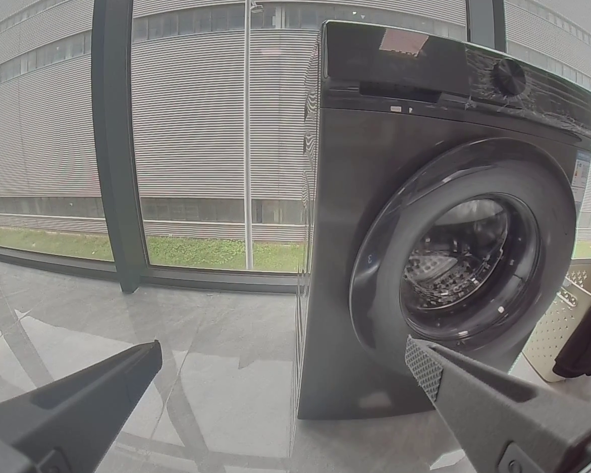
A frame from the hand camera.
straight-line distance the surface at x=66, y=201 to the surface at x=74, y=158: 24.0 centimetres
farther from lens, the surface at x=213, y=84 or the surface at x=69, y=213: the surface at x=69, y=213
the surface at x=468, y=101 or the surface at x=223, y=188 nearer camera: the surface at x=468, y=101
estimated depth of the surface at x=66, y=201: 102.3 centimetres
